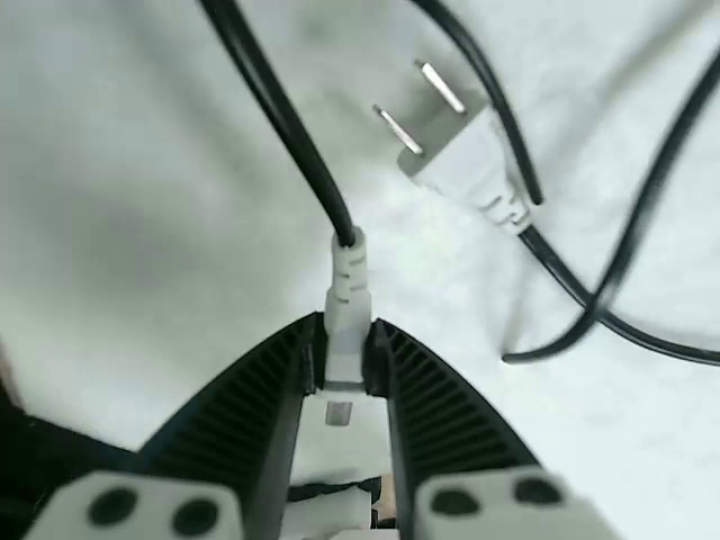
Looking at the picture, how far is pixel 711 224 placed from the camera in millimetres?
140

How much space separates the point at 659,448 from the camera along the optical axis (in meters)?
0.196

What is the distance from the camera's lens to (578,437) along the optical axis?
0.632 feet

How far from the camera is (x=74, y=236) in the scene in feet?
0.477

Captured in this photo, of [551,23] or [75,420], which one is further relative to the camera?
[75,420]

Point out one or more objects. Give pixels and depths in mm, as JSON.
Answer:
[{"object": "counter", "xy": [135, 169], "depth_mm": 134}]

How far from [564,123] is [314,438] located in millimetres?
141

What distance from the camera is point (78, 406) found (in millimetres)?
185

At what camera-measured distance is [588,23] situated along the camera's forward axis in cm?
11.3

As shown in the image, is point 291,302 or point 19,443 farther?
point 19,443

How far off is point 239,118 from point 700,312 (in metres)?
0.147

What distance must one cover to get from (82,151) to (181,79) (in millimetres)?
34

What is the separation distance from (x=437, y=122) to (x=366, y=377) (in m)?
0.064

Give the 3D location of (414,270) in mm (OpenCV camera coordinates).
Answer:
(18, 2, 151)

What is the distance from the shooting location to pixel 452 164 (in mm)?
116

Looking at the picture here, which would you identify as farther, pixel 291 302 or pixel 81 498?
pixel 291 302

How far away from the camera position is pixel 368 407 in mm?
187

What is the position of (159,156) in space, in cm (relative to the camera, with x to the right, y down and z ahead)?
(-5.0, -2.7, 13.2)
